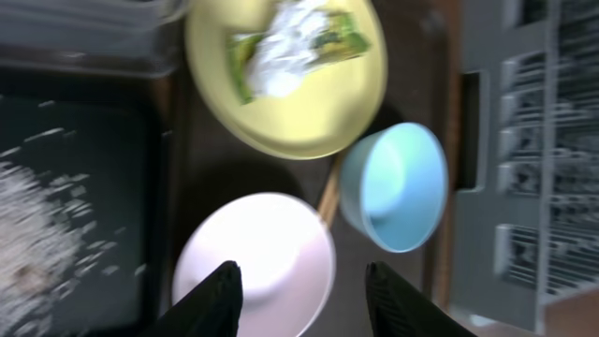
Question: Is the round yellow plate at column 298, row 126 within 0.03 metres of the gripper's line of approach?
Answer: yes

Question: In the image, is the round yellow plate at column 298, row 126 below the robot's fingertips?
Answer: No.

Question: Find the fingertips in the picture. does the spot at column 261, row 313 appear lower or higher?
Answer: In the picture, the spot at column 261, row 313 appears lower than the fingertips.

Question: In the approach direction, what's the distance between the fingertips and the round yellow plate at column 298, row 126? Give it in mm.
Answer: 197 millimetres or so.

